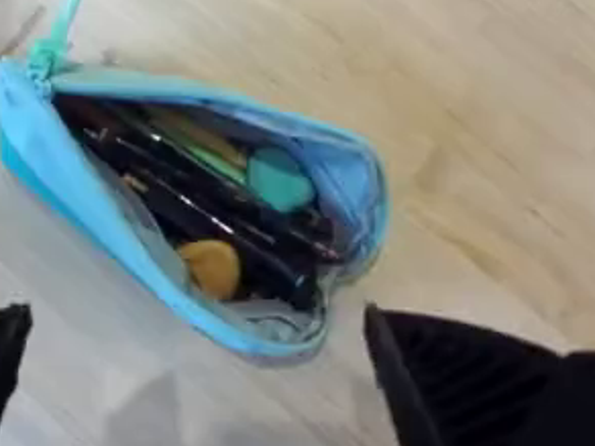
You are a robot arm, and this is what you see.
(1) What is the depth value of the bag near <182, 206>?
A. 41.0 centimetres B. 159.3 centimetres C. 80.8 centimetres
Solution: A. 41.0 centimetres
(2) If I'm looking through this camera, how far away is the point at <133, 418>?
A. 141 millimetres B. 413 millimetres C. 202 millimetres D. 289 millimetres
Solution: B. 413 millimetres
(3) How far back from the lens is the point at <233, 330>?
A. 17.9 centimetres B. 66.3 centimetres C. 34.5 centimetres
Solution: C. 34.5 centimetres
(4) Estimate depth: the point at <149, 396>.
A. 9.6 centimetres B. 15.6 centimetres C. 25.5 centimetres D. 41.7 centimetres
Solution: D. 41.7 centimetres
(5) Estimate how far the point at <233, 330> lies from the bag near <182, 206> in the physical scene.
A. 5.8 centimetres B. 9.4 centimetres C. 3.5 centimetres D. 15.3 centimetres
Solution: B. 9.4 centimetres
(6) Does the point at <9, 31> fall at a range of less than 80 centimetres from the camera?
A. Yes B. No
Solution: A. Yes
